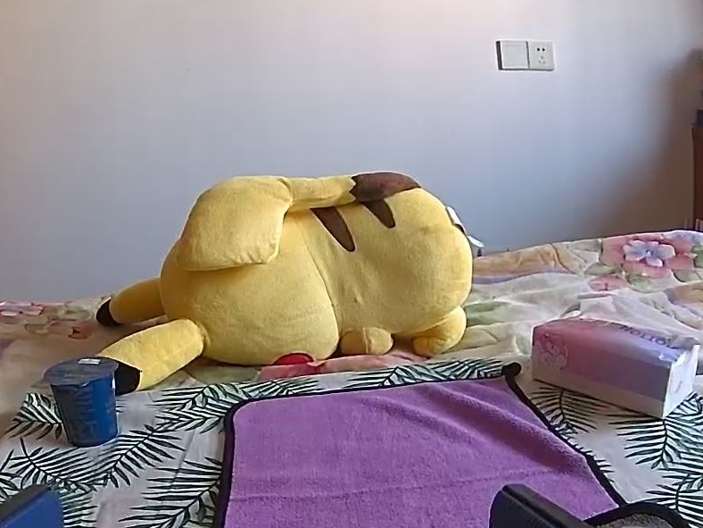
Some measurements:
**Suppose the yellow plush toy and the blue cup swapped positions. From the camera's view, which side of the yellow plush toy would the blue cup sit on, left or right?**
Right

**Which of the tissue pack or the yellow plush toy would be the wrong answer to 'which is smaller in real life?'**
The yellow plush toy

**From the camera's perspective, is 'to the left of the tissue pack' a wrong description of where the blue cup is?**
No

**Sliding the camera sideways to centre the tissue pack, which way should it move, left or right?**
Right

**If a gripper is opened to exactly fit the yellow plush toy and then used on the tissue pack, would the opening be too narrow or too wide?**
Too wide

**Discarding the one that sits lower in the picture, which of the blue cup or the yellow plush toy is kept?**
The yellow plush toy

